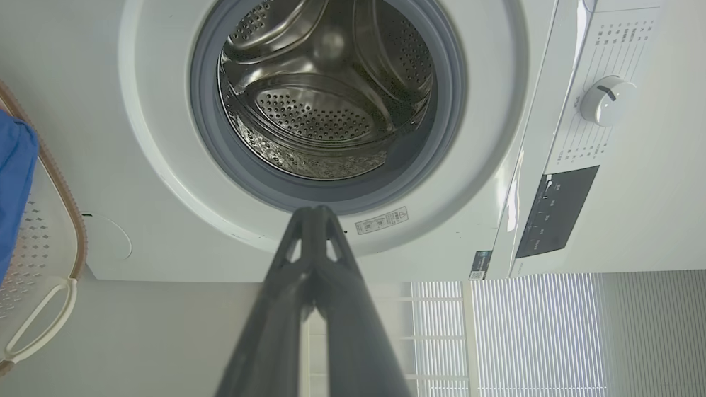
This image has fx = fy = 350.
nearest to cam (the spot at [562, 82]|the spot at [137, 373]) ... The spot at [562, 82]
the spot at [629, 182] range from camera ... 53cm
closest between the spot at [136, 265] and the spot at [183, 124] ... The spot at [183, 124]
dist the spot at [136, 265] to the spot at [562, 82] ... 70cm
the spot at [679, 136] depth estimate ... 49cm
